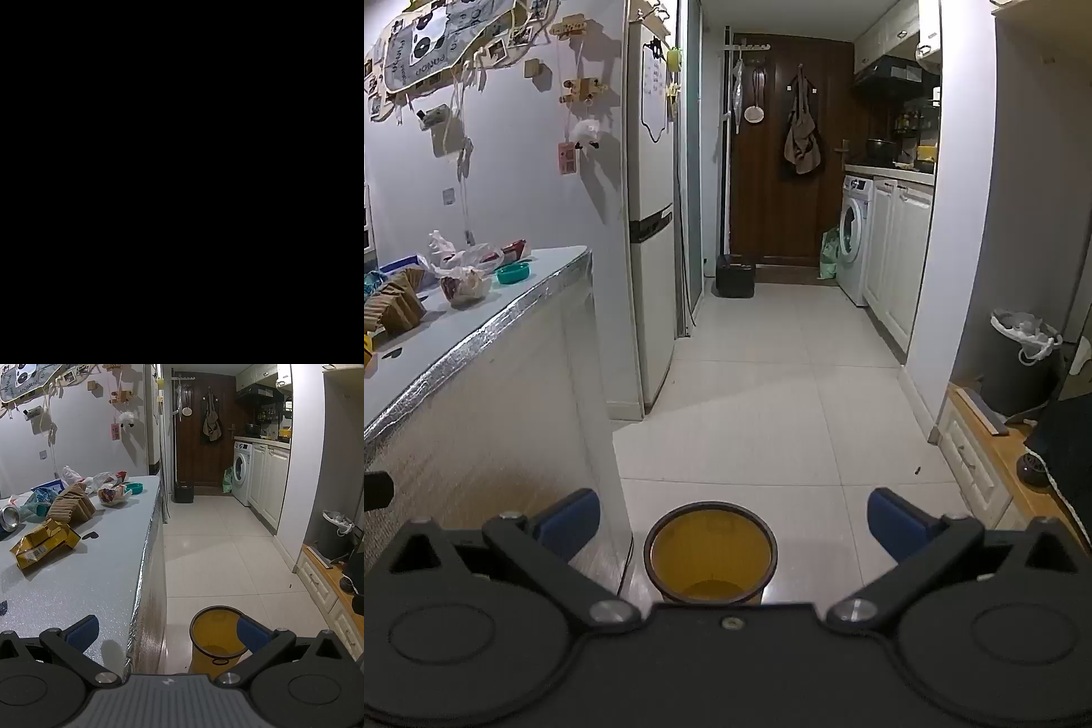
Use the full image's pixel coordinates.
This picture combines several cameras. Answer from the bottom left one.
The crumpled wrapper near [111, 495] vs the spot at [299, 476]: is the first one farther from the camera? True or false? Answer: false
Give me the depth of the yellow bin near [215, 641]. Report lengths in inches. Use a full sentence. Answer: The estimated depth of the yellow bin near [215, 641] from the camera is 35.8 inches.
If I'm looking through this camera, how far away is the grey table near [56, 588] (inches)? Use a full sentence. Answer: From the lens, the grey table near [56, 588] is about 7.7 inches away.
